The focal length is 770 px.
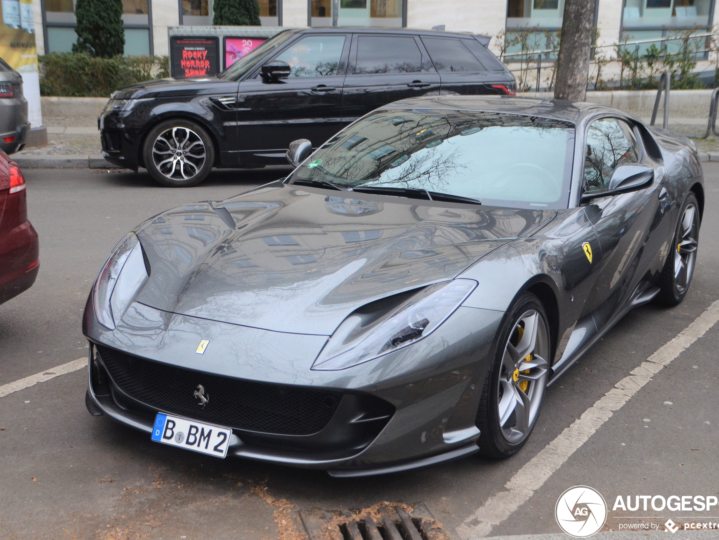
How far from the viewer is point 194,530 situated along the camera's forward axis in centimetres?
272

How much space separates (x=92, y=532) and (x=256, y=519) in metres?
0.58

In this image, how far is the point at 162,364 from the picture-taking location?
2.82 meters

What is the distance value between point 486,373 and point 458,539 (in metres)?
0.61

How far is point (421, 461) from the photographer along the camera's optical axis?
2.87 m

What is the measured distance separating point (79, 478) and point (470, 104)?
305 centimetres

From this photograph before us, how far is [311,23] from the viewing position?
1817 cm

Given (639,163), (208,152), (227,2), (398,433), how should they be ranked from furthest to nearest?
(227,2)
(208,152)
(639,163)
(398,433)

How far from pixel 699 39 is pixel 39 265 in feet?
55.2

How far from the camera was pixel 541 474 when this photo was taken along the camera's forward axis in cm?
320

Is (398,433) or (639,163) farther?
(639,163)

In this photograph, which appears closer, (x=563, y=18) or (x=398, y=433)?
(x=398, y=433)

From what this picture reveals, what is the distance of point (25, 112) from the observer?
9.52 m

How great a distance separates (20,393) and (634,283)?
3.41 metres

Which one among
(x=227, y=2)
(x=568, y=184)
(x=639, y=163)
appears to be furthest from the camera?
(x=227, y=2)

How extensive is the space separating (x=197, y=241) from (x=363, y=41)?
705 centimetres

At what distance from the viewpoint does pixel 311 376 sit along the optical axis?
2661 mm

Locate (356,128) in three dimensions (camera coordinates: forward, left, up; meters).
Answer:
(4.79, 0.02, 0.88)

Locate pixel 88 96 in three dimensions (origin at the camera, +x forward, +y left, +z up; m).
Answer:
(14.98, 5.33, 3.40)

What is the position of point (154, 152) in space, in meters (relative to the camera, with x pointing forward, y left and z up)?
(9.24, 2.49, 1.43)

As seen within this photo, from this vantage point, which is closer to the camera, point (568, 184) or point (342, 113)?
point (568, 184)

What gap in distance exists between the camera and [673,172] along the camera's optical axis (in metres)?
5.06

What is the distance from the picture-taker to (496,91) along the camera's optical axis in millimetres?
10232
